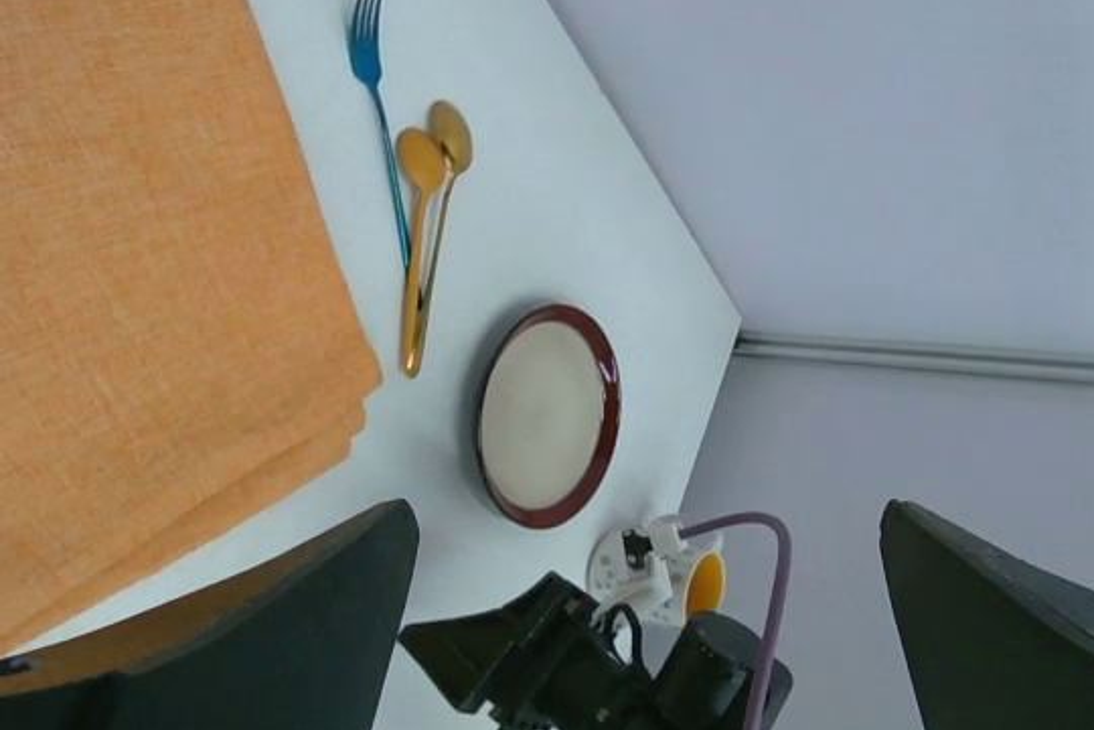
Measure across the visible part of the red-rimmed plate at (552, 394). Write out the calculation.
Physical size ≈ 20.1 cm
Edges: (525, 526), (573, 306)
Apparent size = √((573 - 525)² + (526 - 306)²) = 225 px
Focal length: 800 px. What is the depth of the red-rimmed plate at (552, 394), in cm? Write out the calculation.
Distance = focal length · physical size / apparent size = 800 · 20.1 / 225 = 71.5 cm
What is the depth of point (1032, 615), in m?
0.09
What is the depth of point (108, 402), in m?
0.42
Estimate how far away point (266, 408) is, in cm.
48.5
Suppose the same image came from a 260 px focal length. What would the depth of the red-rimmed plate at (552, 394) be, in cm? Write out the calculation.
Distance = focal length · physical size / apparent size = 260 · 20.1 / 225 = 23.2 cm
